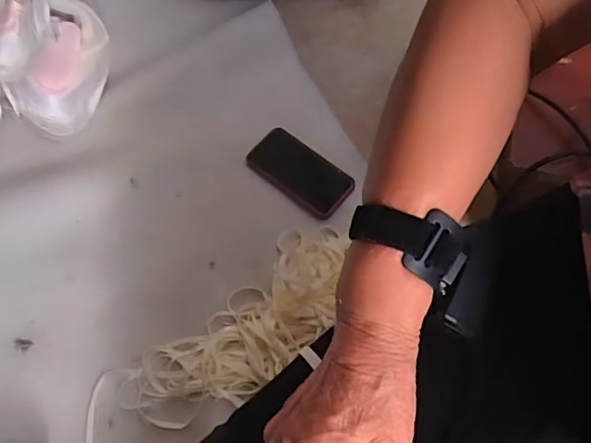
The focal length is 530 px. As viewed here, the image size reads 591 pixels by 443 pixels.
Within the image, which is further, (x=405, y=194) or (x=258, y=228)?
(x=258, y=228)

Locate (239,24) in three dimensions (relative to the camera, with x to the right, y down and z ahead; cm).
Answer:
(-9.3, -33.2, 90.7)

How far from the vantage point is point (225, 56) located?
894mm

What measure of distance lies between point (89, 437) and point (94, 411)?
32 millimetres

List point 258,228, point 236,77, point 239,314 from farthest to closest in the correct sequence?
point 236,77, point 258,228, point 239,314

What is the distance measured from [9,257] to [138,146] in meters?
0.248

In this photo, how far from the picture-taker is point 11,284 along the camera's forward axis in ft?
2.565

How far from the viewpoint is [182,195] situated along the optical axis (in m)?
0.842

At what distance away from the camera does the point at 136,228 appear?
2.702 feet

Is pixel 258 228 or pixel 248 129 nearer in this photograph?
pixel 258 228

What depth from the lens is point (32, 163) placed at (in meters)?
0.859

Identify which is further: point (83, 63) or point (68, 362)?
point (83, 63)

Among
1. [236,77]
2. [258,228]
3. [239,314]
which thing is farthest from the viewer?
[236,77]

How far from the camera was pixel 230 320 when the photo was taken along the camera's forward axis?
740mm

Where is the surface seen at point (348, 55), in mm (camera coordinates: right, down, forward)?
(98, -304, 972)

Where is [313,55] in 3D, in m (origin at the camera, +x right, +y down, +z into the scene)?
(0.033, -0.305, 0.979)

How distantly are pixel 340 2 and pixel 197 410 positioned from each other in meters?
0.762

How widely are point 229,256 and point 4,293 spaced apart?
32.0cm

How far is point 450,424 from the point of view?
1.074ft

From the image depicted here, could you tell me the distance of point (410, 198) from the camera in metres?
0.275

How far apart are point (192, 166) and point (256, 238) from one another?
0.536 feet

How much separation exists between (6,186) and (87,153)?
0.129 meters

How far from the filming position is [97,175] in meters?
0.853
